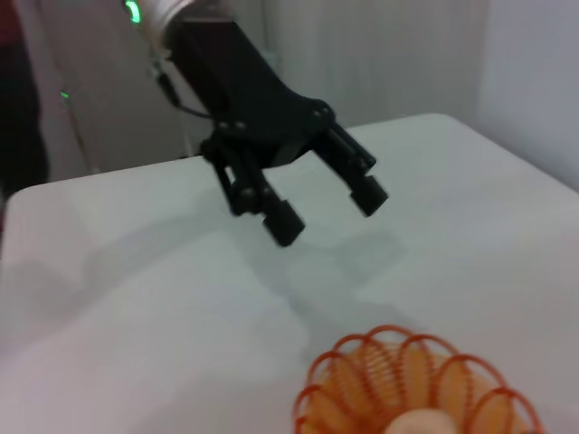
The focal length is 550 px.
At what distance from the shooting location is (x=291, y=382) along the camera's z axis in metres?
0.405

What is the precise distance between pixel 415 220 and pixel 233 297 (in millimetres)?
219

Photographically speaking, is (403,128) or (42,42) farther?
(42,42)

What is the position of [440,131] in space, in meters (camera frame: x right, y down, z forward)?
(0.204, -0.123, 0.777)

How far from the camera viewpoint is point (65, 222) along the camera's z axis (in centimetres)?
59.5

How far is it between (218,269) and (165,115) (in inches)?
64.90

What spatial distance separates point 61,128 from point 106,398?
1727mm

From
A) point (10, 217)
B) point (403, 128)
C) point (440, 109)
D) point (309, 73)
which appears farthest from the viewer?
point (309, 73)

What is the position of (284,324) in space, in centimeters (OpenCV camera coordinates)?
(-0.9, 8.8, 45.6)

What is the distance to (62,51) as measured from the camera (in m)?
1.791

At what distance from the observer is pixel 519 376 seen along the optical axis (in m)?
0.405

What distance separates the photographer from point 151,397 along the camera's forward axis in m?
0.397

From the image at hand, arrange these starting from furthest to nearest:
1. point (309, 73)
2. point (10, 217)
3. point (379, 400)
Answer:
point (309, 73) > point (10, 217) > point (379, 400)

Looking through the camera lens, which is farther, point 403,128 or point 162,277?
point 403,128

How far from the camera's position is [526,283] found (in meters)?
0.495

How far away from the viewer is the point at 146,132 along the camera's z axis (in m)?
2.057

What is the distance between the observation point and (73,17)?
1751mm

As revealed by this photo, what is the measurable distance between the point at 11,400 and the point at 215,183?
0.336m

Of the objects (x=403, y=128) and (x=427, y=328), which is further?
(x=403, y=128)

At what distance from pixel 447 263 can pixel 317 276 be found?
0.125 m

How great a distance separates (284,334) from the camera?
1.466 ft

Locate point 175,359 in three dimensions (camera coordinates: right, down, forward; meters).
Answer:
(-0.093, 0.109, 0.427)

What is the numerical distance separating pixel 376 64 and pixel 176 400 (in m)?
0.932
